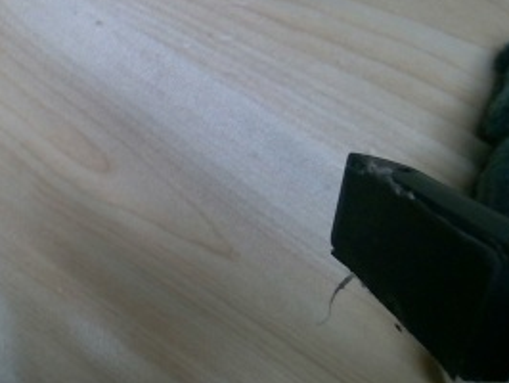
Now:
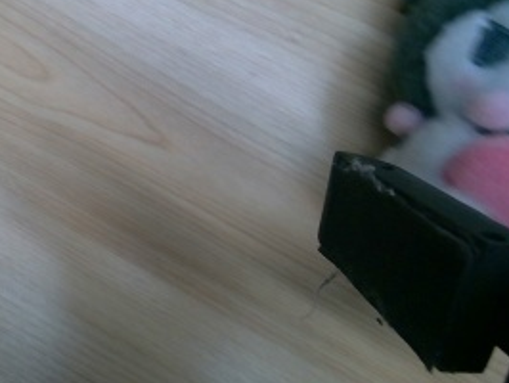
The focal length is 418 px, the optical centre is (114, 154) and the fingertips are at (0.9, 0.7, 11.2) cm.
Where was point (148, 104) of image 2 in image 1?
[216, 209]
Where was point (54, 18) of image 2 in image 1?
[121, 105]
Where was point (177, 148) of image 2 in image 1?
[244, 260]
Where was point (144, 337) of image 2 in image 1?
out of view
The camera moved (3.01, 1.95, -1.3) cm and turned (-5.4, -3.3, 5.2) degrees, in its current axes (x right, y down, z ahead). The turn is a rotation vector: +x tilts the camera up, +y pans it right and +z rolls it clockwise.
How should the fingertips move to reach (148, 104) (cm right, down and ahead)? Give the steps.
In image 1: (216, 209)
Lens distortion: small
Without the rotation = (216, 209) rotated by (5.4, 3.3, -5.2) degrees = (244, 159)
Disparity in x = 244 - 148 = 96 px
Pixels from centre = 244 - 114 = 130 px
Depth = (focal length * move right - pixels from centre * move ahead) / disparity = (418 * 3.01 - 130 * (-1.3)) / 96 = (1258.18 - (-169)) / 96 = 1427.18 / 96 = 14.9 cm
Right of the camera = (x - centre x) * depth / focal length = (148 - 114) * 14.9 / 418 = 1.2 cm
Down from the camera = (y - centre y) * depth / focal length = (104 - 154) * 14.9 / 418 = -1.8 cm
Offset = (right, down, depth) - fingertips = (1.2, -1.8, 14.9) - (0.9, 0.7, 11.2) = (0.3, -2.5, 3.7) cm
Between the fingers? no
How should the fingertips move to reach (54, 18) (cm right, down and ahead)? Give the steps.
In image 1: (121, 105)
Lens distortion: small
Without the rotation = (121, 105) rotated by (5.4, 3.3, -5.2) degrees = (139, 63)
Disparity in x = 139 - 54 = 85 px
Pixels from centre = 139 - 114 = 25 px
Depth = (focal length * move right - pixels from centre * move ahead) / disparity = (418 * 3.01 - 25 * (-1.3)) / 85 = (1258.18 - (-32.5)) / 85 = 1290.68 / 85 = 15.2 cm
Right of the camera = (x - centre x) * depth / focal length = (54 - 114) * 15.2 / 418 = -2.2 cm
Down from the camera = (y - centre y) * depth / focal length = (18 - 154) * 15.2 / 418 = -4.9 cm
Offset = (right, down, depth) - fingertips = (-2.2, -4.9, 15.2) - (0.9, 0.7, 11.2) = (-3.1, -5.6, 4.0) cm
Between the fingers? no
